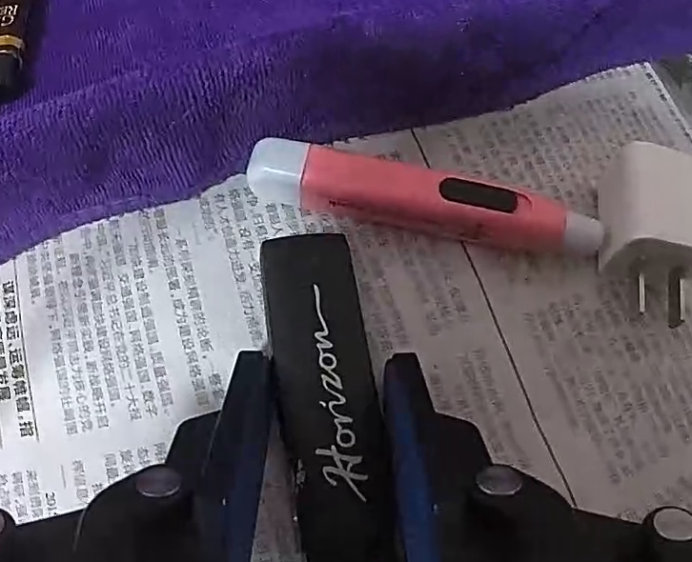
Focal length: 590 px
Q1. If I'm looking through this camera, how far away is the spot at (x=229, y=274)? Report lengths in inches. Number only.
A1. 5.5

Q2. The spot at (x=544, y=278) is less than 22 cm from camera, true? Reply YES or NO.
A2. YES

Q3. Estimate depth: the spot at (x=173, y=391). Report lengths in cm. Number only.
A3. 12.7

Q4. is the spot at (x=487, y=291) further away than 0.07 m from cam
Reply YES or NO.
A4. YES

